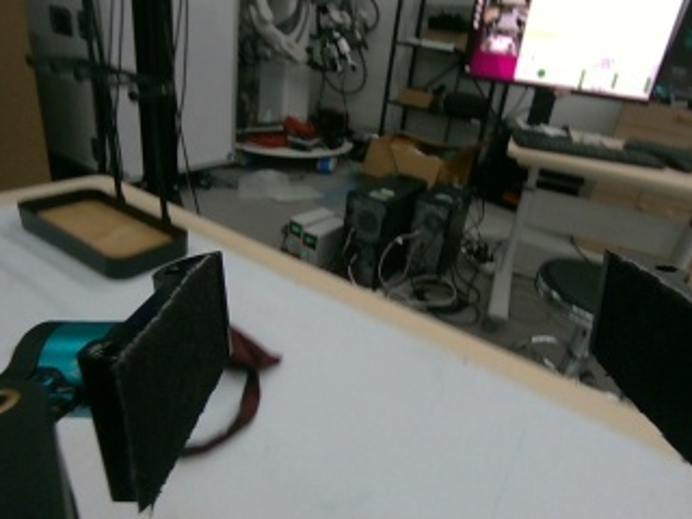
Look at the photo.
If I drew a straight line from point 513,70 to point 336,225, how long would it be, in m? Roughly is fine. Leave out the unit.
0.9
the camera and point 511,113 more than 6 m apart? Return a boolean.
false
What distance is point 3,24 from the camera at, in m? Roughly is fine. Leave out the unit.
1.7
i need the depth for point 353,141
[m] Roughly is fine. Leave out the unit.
3.4
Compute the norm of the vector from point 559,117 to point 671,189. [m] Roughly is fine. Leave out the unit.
1.7
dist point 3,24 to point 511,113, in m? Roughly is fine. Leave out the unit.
2.6
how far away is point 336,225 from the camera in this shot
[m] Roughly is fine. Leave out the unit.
2.0
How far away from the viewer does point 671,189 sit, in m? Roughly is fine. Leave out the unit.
1.2
